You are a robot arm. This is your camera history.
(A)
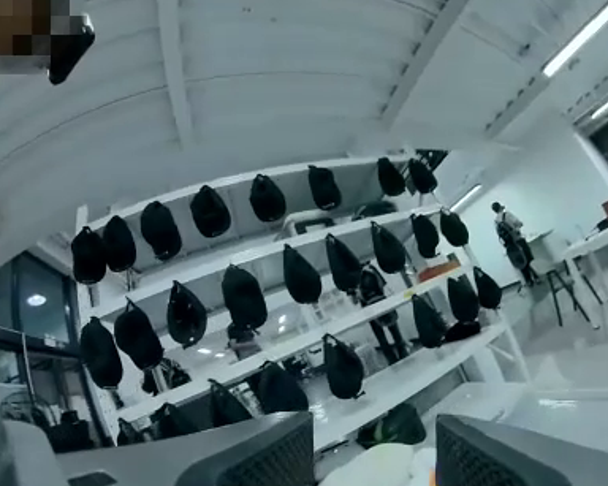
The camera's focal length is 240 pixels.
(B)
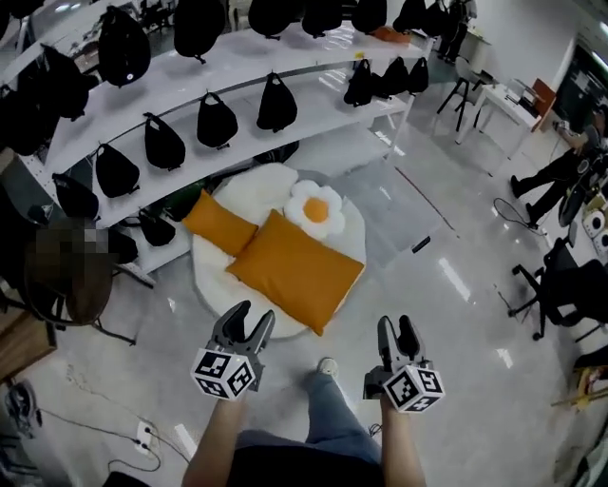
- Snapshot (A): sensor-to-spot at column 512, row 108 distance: 2.5 m.
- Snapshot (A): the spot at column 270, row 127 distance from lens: 2.3 m.
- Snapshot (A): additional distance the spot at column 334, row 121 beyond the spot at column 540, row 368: 1.3 m.
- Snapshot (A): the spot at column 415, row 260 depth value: 1.8 m.
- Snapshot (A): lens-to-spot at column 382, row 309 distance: 1.0 m.
